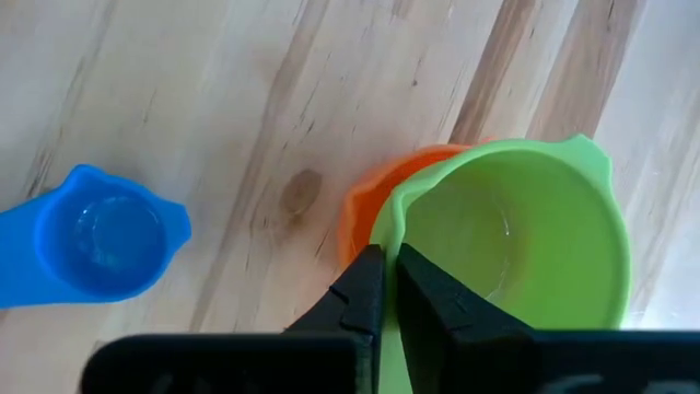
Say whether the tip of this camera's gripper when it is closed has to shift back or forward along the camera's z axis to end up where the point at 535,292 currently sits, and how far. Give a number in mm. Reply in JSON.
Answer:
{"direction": "forward", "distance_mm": 30}

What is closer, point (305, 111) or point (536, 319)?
point (536, 319)

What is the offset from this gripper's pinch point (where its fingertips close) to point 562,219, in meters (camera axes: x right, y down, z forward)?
(0.066, -0.010, 0.022)

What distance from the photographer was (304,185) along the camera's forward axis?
186 millimetres

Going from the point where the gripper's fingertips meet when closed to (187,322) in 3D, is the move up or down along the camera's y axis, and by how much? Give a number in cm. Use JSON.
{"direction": "down", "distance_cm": 4.5}

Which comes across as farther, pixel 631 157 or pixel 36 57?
pixel 631 157

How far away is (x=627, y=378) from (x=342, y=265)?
15.6cm

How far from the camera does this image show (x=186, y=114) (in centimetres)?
17.2

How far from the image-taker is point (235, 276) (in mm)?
183

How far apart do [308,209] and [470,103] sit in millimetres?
109

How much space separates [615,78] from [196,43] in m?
0.243

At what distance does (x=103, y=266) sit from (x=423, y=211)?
0.145m

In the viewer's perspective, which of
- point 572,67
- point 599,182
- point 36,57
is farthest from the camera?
point 572,67

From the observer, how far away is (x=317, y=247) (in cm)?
19.0

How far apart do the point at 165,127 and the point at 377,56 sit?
113mm

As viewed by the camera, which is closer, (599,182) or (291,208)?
(599,182)

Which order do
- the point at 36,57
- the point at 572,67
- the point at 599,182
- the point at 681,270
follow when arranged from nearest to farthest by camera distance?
the point at 599,182 → the point at 36,57 → the point at 572,67 → the point at 681,270

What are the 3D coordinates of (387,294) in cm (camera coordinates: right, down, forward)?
(0.8, 2.6, 9.3)

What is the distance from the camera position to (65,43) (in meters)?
0.159

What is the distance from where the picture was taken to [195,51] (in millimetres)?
170

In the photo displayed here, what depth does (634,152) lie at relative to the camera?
0.740 feet

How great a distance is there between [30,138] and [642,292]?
36.1 centimetres

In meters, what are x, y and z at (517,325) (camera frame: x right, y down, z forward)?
(0.028, 0.022, 0.061)

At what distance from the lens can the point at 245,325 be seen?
0.186 meters

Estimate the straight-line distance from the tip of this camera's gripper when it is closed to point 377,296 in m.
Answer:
0.038

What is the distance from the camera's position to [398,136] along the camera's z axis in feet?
0.636

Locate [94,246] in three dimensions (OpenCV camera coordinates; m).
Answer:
(-0.119, 0.023, 0.160)
